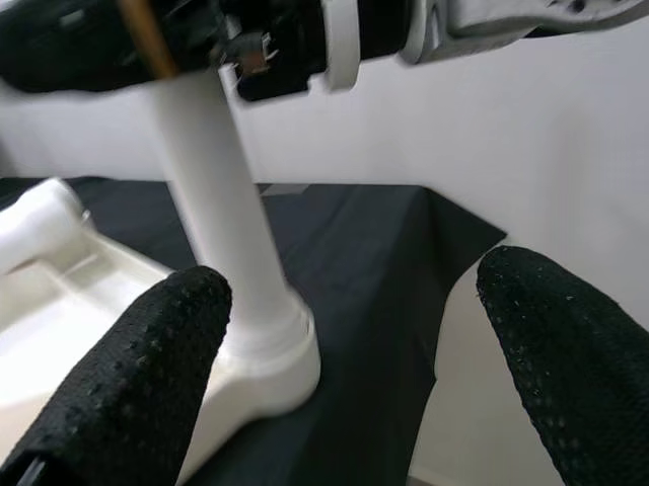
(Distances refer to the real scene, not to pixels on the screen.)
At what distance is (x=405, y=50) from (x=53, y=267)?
15.23 inches

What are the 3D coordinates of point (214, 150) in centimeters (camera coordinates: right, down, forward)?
(-5.6, -4.6, 20.6)

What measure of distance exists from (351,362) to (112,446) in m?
0.253

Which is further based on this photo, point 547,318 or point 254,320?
point 254,320

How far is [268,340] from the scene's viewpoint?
0.249 m

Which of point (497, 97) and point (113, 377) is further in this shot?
point (497, 97)

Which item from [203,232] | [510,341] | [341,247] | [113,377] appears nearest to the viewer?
[113,377]

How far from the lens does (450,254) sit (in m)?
0.550

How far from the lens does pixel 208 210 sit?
21.8cm

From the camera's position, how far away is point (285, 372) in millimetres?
252

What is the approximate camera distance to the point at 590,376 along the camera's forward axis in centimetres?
6.4

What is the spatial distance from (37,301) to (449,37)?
1.308ft

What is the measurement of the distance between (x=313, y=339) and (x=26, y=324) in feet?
0.854

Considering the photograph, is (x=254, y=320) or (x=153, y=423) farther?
(x=254, y=320)

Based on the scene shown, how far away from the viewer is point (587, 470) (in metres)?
0.065

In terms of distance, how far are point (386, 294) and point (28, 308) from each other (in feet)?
1.045

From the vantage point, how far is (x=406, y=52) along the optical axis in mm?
158

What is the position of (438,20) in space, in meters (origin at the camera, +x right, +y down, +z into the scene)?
(0.039, -0.077, 0.144)

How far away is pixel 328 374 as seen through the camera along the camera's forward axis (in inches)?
11.14

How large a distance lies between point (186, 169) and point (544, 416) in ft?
0.611

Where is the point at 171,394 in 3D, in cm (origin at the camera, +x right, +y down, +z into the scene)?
(-2.7, 2.6, 7.1)

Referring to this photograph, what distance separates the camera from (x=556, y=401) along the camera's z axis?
0.231 feet

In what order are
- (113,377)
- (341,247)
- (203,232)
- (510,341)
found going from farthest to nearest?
(341,247)
(203,232)
(510,341)
(113,377)
